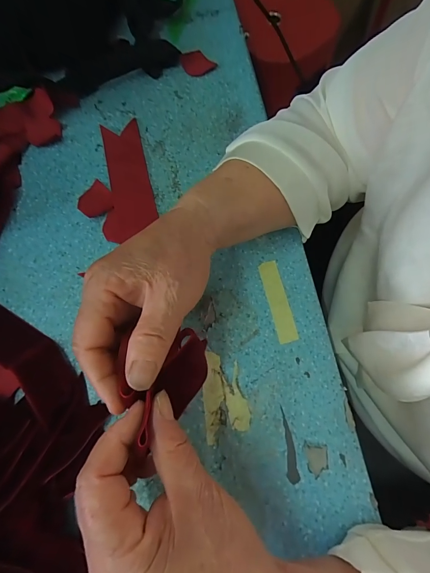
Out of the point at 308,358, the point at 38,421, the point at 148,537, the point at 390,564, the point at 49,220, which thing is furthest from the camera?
the point at 49,220

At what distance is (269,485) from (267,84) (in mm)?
871

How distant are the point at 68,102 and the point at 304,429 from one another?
0.400 metres

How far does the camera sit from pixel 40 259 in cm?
29.6

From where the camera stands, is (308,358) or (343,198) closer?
(308,358)

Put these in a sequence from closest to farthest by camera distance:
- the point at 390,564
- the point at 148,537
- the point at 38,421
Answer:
the point at 148,537 → the point at 390,564 → the point at 38,421

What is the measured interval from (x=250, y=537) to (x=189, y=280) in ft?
0.461

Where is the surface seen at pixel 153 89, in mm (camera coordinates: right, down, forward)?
(-69, -223, 360)

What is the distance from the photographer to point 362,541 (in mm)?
212

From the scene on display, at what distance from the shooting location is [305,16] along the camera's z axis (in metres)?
0.828

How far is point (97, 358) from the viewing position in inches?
7.17

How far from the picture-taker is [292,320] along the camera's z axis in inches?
11.29

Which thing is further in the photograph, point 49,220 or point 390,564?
point 49,220

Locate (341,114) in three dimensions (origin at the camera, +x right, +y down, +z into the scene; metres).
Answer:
(0.100, -0.137, 0.253)

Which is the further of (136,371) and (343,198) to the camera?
(343,198)

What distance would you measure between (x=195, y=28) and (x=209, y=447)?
0.458 meters

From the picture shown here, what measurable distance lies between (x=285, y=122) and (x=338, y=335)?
0.213 metres

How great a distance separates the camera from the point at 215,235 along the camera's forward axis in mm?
226

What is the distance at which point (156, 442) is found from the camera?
17.2cm

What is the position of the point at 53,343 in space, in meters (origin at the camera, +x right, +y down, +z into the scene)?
(-0.138, 0.049, 0.273)

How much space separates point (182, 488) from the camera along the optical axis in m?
0.164

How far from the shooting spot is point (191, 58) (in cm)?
37.0

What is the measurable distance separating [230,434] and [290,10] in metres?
0.975
